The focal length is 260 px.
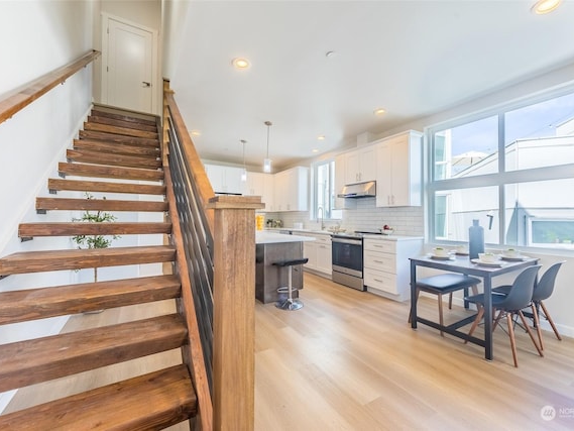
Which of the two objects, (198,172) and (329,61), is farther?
(329,61)

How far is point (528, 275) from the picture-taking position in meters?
2.09

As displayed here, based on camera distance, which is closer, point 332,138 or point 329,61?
point 329,61

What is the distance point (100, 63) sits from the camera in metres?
4.34

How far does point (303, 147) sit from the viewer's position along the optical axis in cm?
572

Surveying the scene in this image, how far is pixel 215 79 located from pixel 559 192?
403 centimetres

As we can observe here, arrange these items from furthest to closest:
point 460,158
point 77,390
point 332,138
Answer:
1. point 332,138
2. point 460,158
3. point 77,390

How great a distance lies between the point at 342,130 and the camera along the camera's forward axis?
4.65 metres

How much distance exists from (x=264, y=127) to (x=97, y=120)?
2.45 metres

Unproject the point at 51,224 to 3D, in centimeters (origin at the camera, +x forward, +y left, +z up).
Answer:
(178, 160, -6)

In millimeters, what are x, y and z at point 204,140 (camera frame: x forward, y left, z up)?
(5453, 1742, 1576)

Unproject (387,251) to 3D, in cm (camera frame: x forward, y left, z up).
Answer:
(371, -148, -53)

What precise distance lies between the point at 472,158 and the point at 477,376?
2.83 m

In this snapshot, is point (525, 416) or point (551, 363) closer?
point (525, 416)

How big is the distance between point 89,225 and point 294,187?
197 inches

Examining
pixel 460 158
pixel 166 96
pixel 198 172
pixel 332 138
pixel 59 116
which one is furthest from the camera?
pixel 332 138

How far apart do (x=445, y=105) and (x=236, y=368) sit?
4103 mm

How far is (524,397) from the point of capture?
1687 mm

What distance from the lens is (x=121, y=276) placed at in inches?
153

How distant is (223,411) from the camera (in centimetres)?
96

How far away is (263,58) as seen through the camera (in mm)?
2569

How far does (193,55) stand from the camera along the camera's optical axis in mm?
2550

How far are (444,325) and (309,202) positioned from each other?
14.0ft
